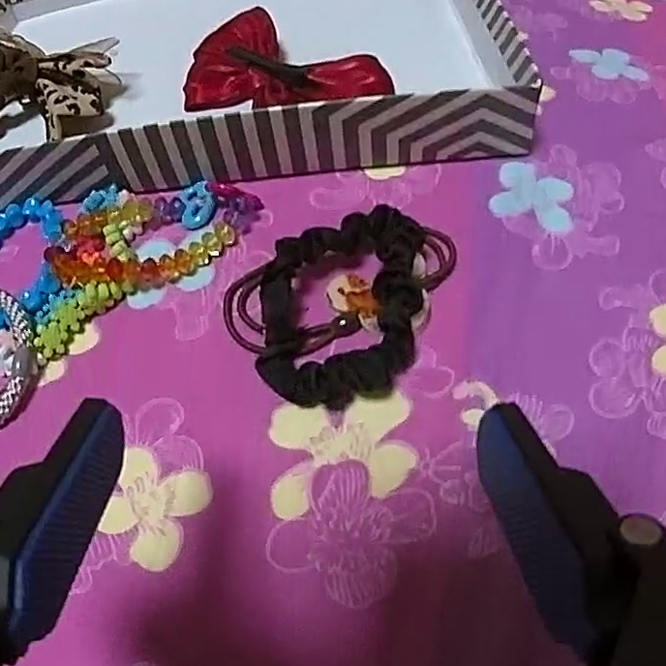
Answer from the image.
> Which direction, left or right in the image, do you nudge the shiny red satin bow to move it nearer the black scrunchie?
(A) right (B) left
(A) right
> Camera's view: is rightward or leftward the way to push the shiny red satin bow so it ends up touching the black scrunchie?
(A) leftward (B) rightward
(B) rightward
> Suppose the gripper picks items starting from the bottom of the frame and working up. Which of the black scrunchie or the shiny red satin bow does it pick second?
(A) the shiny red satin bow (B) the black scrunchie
(A) the shiny red satin bow
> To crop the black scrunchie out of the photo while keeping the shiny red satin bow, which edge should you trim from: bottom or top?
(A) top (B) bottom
(B) bottom
